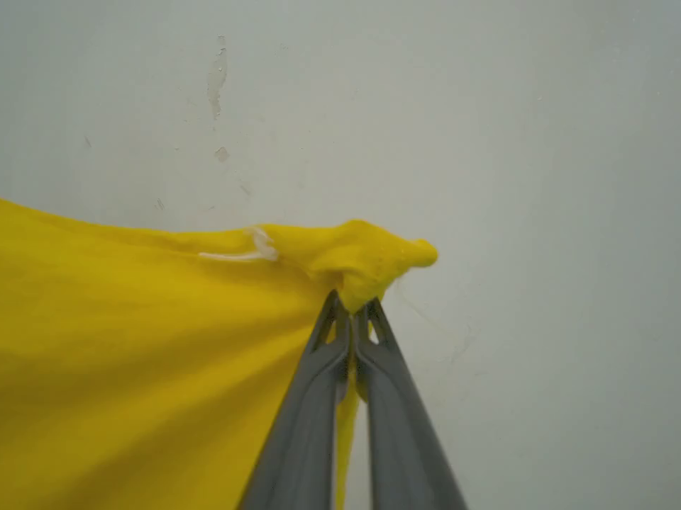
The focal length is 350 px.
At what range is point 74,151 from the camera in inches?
17.71

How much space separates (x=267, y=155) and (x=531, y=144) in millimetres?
290

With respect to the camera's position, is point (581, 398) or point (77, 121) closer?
point (581, 398)

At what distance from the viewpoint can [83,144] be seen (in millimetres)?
446

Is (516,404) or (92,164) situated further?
(92,164)

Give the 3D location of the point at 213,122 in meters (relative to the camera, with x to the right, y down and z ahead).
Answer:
(-0.146, -0.153, 0.407)

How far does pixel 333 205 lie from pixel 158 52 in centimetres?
27.4

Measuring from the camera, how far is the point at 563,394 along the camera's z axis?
0.357m

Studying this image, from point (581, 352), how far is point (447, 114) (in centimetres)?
29.0

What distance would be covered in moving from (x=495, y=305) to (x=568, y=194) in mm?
140

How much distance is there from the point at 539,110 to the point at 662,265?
0.200 meters

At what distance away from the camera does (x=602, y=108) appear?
0.347m

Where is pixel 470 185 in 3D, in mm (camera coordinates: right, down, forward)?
(142, -76, 378)

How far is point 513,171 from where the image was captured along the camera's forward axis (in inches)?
14.48

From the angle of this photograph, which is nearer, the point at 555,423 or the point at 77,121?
the point at 555,423

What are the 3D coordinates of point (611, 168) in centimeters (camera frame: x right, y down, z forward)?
(27.9, -9.0, 34.4)

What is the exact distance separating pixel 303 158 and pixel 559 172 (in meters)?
0.277

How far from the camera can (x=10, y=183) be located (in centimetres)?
45.8

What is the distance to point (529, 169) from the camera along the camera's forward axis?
364 millimetres

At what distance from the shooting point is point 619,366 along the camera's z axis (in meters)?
0.341

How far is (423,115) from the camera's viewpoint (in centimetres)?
38.4
